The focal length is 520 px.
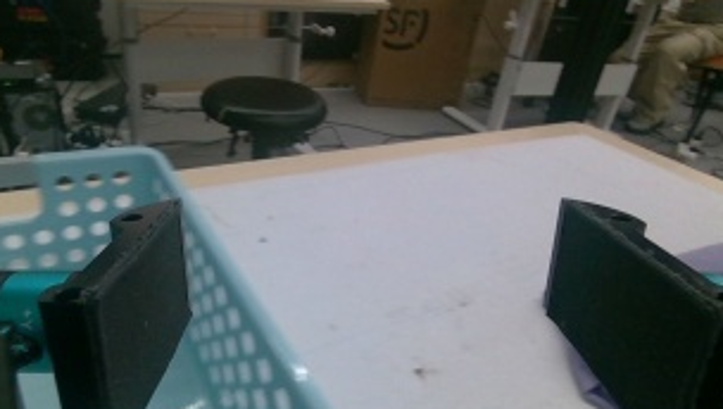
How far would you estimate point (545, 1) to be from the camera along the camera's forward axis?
223.7cm

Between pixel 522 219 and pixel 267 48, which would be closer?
pixel 522 219

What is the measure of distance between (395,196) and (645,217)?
0.809 ft

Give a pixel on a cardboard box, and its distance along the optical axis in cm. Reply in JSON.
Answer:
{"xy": [415, 48], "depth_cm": 265.9}

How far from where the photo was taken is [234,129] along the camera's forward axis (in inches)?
48.69

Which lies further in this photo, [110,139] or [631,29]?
[631,29]

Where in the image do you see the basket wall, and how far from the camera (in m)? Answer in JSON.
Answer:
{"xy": [248, 357], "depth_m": 0.201}

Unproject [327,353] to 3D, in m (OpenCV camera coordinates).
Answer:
(-0.020, 0.084, 0.289)

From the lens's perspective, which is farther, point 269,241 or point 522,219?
point 522,219

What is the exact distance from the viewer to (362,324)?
316 millimetres

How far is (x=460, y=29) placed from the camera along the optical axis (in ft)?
8.753

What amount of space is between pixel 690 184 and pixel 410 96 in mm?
2232

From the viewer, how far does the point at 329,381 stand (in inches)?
10.66

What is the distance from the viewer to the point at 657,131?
2994 millimetres

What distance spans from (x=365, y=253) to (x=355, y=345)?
0.098m

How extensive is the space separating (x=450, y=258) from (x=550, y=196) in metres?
0.184

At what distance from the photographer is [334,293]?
0.337 metres

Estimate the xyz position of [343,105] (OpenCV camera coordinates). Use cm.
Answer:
(-9.8, -50.6, 268.6)

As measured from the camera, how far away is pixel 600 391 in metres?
0.292
